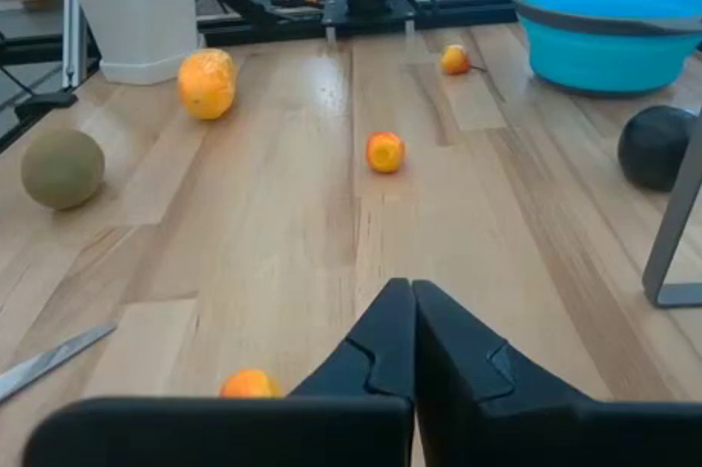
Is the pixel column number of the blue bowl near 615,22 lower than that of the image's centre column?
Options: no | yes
no
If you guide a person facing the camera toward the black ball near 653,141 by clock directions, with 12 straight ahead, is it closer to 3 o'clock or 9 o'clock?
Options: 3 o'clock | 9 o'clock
9 o'clock
